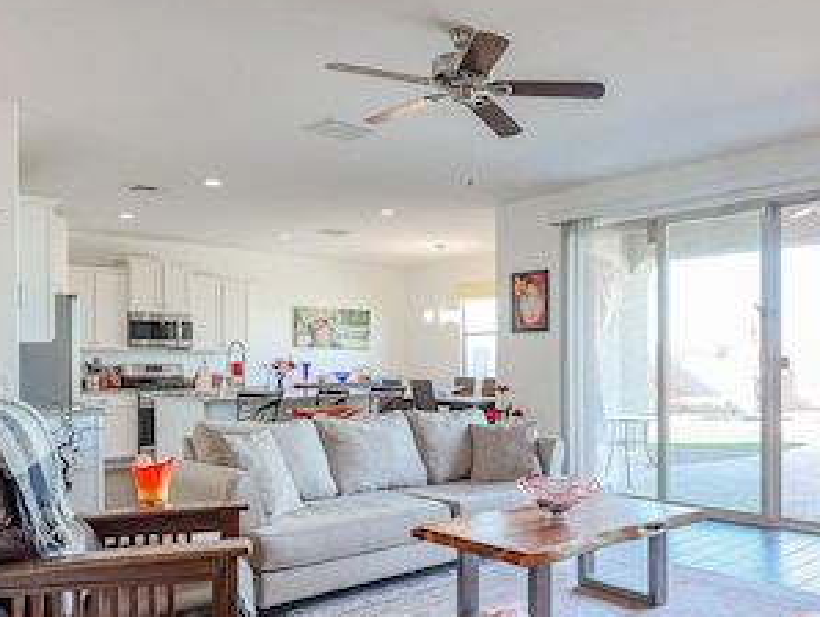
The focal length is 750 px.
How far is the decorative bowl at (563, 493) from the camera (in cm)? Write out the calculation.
Edge pixels: (518, 486), (600, 488)
Physical size ≈ 38.1 cm
Size in pixels = √((600 − 518)² + (488 − 486)²) = 82 px
Distance from the camera = focal length × physical size ÷ size in pixels = 750 × 38.1 ÷ 82 = 348.5 cm
